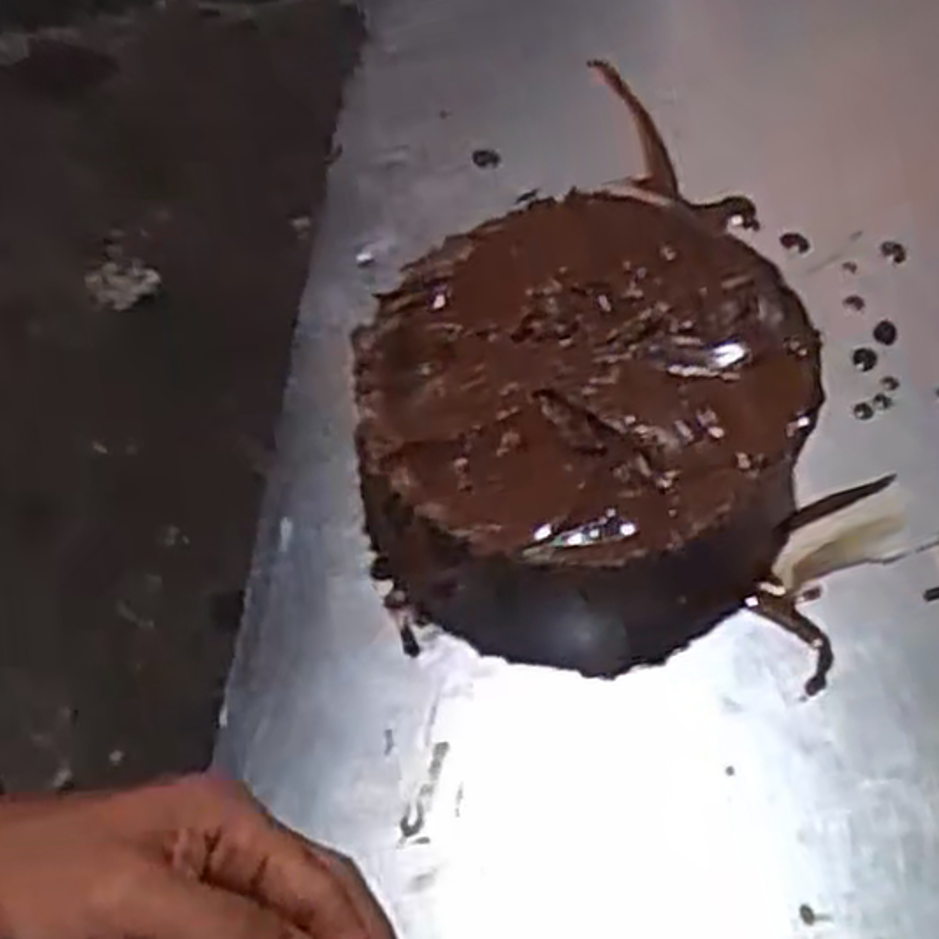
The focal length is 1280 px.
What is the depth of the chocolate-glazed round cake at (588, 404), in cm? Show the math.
Endpoints: (588, 189), (588, 678)
Actual size: about 20.4 cm
Size in pixels = 678 - 189 = 489 px
Depth = focal length * actual size / size in pixels = 1280 * 20.4 / 489 = 53.4 cm
